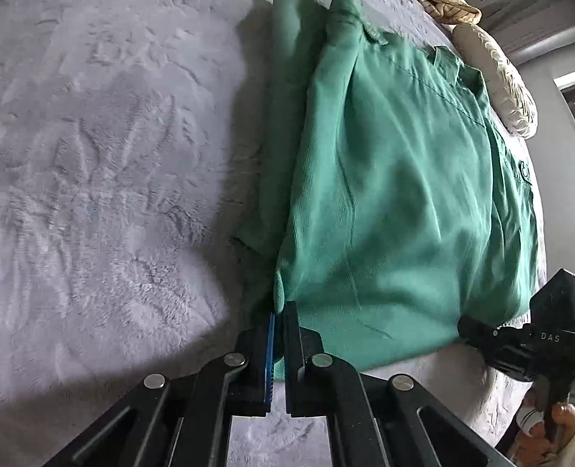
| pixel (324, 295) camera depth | 4.8 in |
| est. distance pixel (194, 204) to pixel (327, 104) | 3.4 in |
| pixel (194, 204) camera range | 3.9 in |
